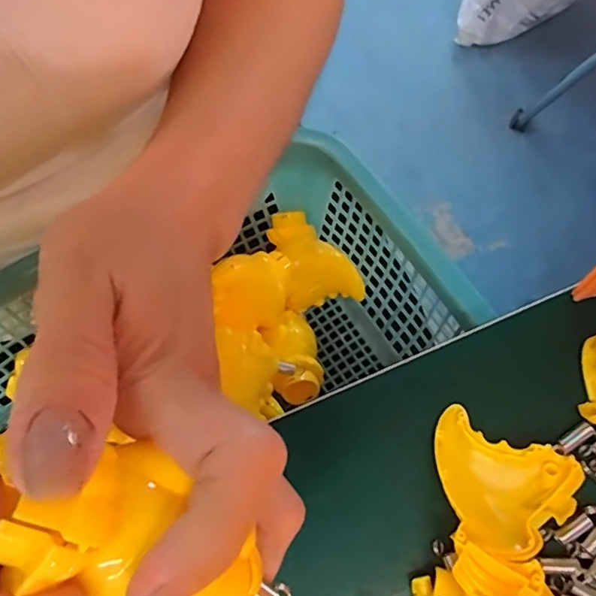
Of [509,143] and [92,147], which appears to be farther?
[509,143]

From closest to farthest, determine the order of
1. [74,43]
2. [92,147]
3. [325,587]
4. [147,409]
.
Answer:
[147,409] → [74,43] → [325,587] → [92,147]

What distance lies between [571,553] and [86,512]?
0.644ft

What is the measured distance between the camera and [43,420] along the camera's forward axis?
4.51 inches

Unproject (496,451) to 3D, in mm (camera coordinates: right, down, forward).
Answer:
(84, 65, 229)

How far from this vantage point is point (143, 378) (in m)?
0.136

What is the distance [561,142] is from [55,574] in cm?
131.0

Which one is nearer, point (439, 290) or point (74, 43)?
point (74, 43)

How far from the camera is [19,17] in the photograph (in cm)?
16.2

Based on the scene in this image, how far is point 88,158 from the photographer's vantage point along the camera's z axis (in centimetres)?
29.4

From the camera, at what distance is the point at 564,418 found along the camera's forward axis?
240 millimetres

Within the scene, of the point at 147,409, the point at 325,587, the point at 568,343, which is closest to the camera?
the point at 147,409

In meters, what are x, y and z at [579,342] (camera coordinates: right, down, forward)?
(0.131, 0.021, 0.252)

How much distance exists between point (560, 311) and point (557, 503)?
0.294ft

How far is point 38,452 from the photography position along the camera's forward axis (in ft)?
0.362

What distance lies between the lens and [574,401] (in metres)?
0.244

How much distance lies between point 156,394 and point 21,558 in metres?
0.044

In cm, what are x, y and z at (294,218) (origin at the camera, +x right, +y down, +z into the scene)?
(-0.2, -5.3, 37.0)

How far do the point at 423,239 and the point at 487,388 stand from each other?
3.86 inches

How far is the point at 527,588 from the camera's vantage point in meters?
0.186

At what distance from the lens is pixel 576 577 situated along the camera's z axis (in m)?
0.212

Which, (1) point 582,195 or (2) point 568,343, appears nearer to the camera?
(2) point 568,343

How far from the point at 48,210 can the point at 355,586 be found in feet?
0.814
